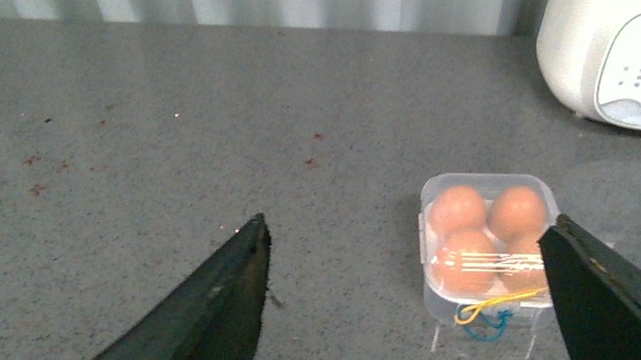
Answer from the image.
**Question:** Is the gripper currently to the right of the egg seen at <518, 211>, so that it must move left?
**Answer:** nope

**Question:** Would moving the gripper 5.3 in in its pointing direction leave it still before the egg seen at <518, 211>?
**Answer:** yep

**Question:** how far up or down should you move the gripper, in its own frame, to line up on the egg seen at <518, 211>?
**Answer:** 6.0 in down

